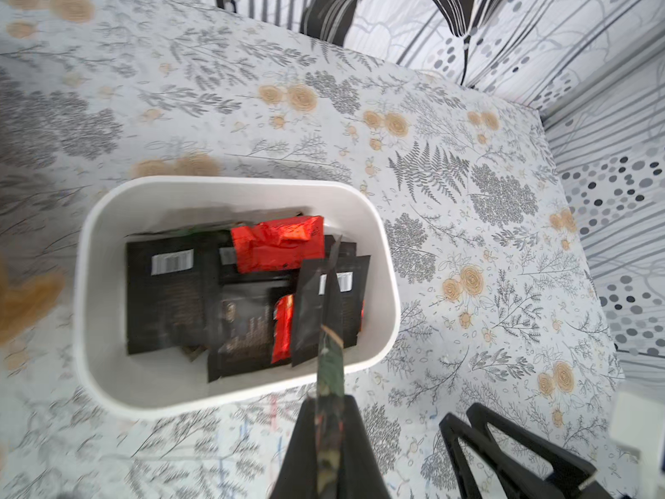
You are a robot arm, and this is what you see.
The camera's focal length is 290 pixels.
Ignore everything else; how wide is the dark tea bag at (171, 265)?
approx. 0.078 m
What distance is the dark tea bag at (171, 265) from the camera at?
approx. 0.243 m
Guess how far the white storage box is from the lens.
approx. 0.221 m
